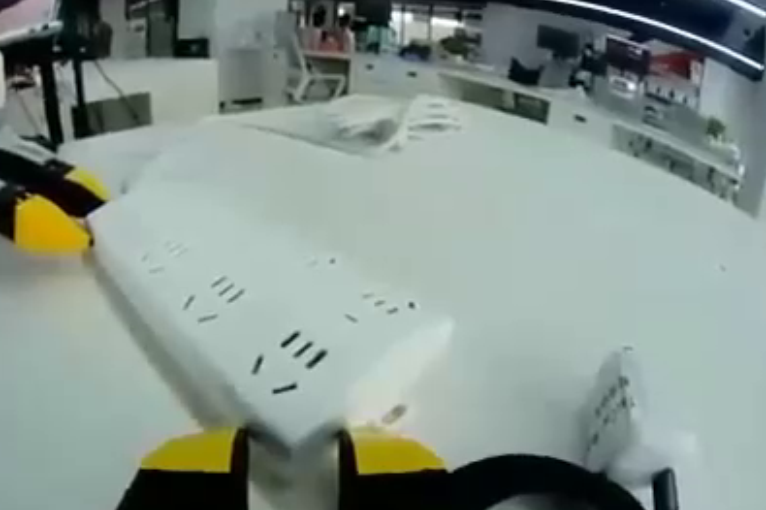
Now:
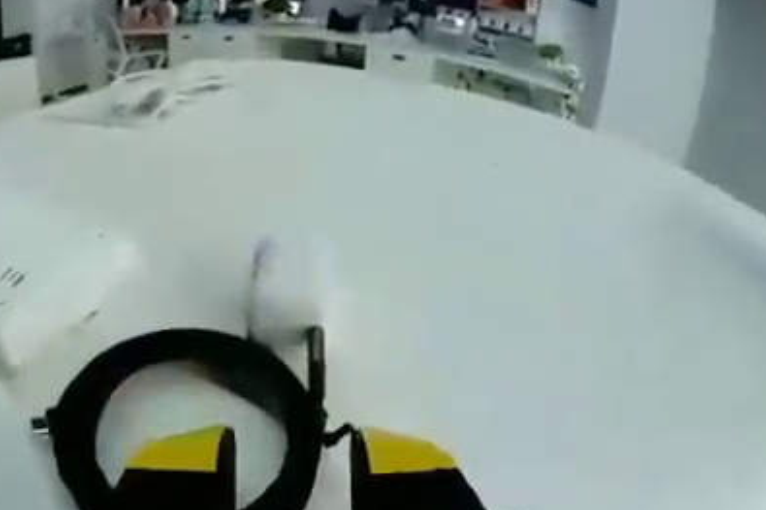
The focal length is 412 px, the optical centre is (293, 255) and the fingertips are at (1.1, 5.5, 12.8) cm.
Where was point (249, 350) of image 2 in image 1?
[609, 491]
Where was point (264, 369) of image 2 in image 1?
out of view
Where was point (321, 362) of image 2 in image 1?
[675, 509]
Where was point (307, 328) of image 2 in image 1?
[660, 471]
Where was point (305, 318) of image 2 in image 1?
[665, 463]
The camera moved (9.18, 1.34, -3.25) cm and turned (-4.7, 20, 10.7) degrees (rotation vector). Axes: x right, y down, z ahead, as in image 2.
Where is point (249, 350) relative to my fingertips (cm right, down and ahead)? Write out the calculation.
Same point in image 1: (609, 491)
Lens distortion: too large to triangulate
Depth by eye: about 15.2 cm
Right of the camera = (x - centre x) * depth / focal length = (249 - 293) * 15.2 / 412 = -1.6 cm
Down from the camera = (y - centre y) * depth / focal length = (350 - 255) * 15.2 / 412 = 3.5 cm
Offset = (right, down, depth) - fingertips = (-1.6, 3.5, 15.2) - (1.1, 5.5, 12.8) = (-2.7, -2.0, 2.4) cm
If I closed now, would that point be between the fingertips? no
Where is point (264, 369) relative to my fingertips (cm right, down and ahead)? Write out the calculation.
Same point in image 1: out of view, so can't triangulate
Depth by eye: about 14.7 cm
Right of the camera = (x - centre x) * depth / focal length = (264 - 293) * 14.7 / 412 = -1.0 cm
Down from the camera = (y - centre y) * depth / focal length = (369 - 255) * 14.7 / 412 = 4.1 cm
Offset = (right, down, depth) - fingertips = (-1.0, 4.1, 14.7) - (1.1, 5.5, 12.8) = (-2.1, -1.4, 1.9) cm
If I closed now, would that point be between the fingertips? no
